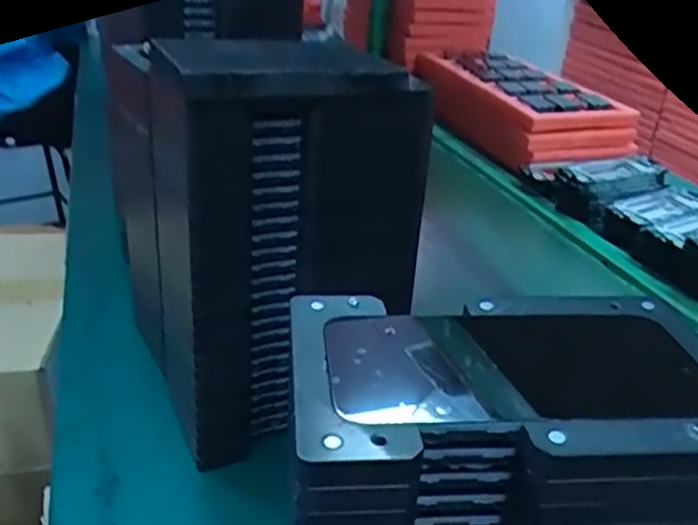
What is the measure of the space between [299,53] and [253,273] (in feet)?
0.533

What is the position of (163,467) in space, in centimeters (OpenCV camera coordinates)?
(-14.9, 16.4, 55.1)

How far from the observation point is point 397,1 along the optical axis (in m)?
1.789

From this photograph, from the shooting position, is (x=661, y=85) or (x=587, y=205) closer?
(x=587, y=205)

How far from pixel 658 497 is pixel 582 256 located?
2.557ft

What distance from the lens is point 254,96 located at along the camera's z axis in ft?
1.416

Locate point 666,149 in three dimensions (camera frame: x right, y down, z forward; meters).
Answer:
(1.198, -0.424, 2.592)

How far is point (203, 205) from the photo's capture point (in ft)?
1.506

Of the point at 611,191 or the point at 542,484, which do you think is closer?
the point at 542,484

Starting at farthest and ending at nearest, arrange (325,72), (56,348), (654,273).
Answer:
(654,273) > (56,348) > (325,72)

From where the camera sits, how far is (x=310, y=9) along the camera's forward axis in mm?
2572

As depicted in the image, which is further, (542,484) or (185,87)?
(185,87)

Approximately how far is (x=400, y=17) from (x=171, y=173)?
1.310 metres

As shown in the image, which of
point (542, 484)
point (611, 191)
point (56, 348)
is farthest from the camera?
point (611, 191)

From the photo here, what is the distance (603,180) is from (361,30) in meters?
1.318

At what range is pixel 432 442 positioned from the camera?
0.843 ft

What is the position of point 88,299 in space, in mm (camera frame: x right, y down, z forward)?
(-327, 46, 861)

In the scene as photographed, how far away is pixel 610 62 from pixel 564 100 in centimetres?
156.2

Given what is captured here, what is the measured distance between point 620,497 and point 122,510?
15.24 inches

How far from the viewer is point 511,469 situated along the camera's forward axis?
266 millimetres

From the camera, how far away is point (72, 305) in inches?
33.29

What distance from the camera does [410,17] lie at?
1.732 metres

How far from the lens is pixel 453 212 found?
1274 mm
